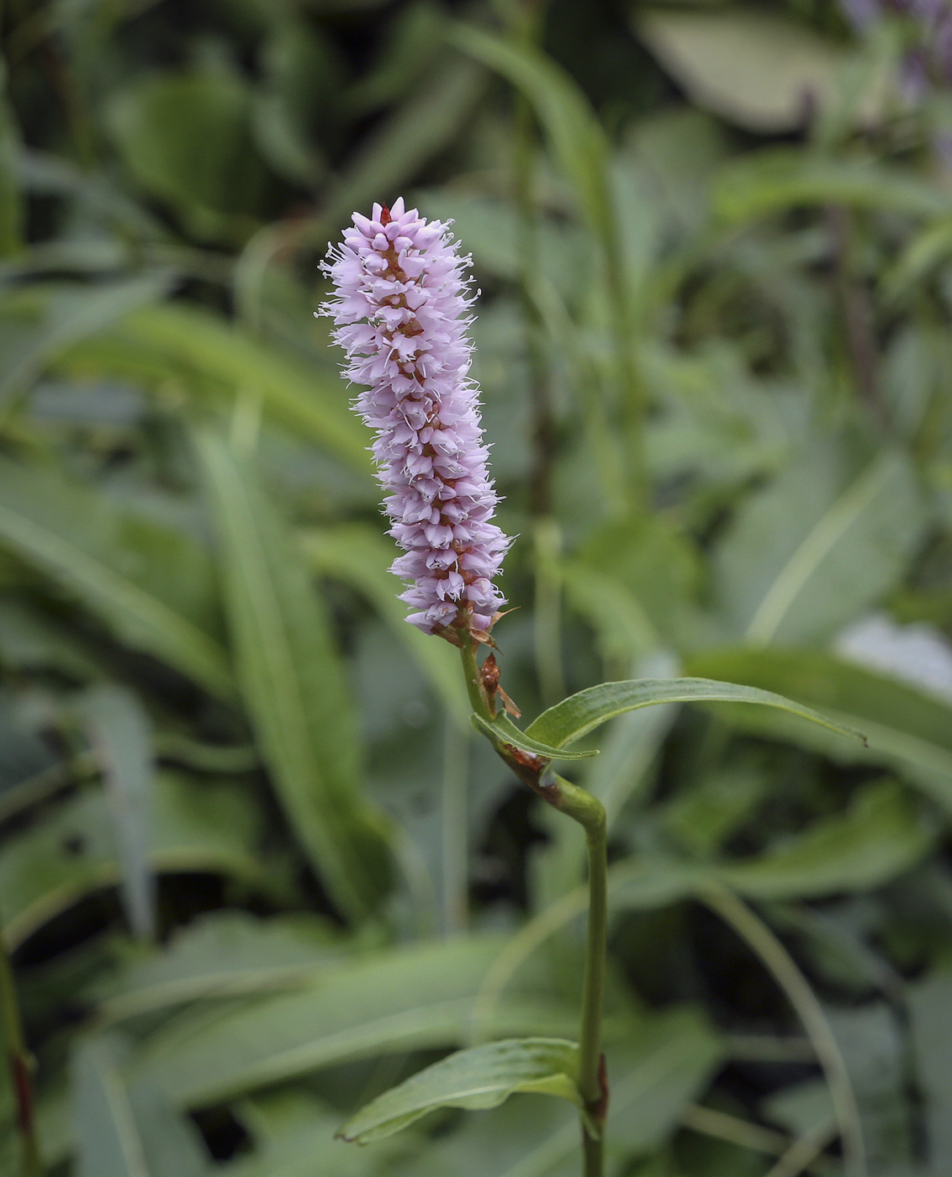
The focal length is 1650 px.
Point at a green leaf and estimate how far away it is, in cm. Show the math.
Location: (295, 685)
Edge pixels: (214, 435), (362, 911)
Span in the image = √((362 − 214)² + (911 − 435)²) = 498 px
Actual span ≈ 9.0 cm
Distance = focal length × actual span / span in the image = 1650 × 9.0 / 498 = 29.8 cm
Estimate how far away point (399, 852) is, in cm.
28.9
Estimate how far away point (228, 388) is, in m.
0.380
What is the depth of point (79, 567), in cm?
31.6
